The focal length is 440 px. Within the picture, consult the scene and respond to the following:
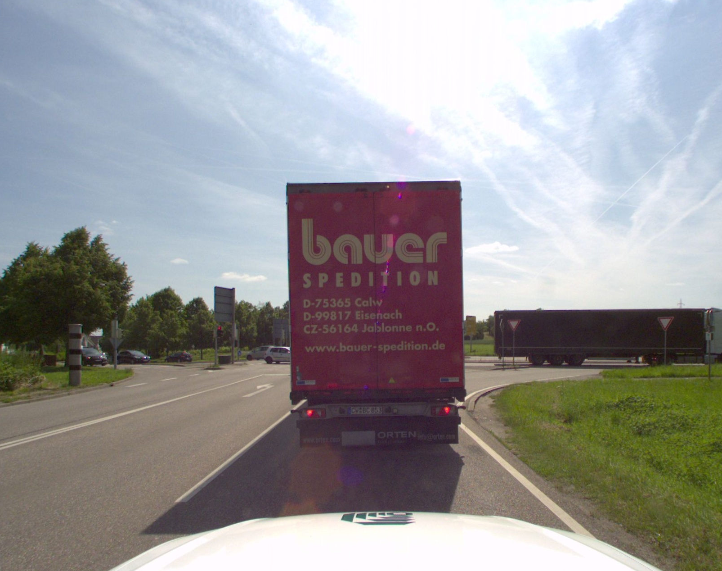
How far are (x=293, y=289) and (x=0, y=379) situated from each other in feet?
55.1

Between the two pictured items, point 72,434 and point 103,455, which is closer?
point 103,455

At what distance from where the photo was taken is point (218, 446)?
6.60 metres

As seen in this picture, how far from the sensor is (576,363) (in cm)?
3038

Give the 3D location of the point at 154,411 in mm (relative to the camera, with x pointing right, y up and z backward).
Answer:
(-5021, -3066, -10445)

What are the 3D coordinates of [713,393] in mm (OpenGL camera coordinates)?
(10788, -3266, -12746)

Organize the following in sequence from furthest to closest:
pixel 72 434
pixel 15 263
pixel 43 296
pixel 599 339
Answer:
pixel 15 263
pixel 599 339
pixel 43 296
pixel 72 434

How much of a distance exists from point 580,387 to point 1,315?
36048 mm

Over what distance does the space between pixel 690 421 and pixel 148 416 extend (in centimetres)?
1145

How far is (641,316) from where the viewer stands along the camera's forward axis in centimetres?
2960

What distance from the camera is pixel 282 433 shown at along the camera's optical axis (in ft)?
24.6

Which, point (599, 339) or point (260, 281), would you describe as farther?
point (599, 339)

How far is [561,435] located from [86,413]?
1063cm

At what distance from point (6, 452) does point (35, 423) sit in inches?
124

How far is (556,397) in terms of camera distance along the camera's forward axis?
1394 cm

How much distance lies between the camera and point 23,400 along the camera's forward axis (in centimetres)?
1268

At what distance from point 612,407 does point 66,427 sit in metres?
12.2

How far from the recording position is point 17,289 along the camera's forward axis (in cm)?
2982

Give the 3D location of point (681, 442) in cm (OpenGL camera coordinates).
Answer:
(564, -273, -723)

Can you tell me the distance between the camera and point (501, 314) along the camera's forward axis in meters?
32.0

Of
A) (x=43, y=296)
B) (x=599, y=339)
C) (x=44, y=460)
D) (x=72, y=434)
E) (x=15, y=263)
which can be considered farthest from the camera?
(x=15, y=263)

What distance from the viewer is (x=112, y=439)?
7.30 metres

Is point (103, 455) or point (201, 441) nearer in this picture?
point (103, 455)
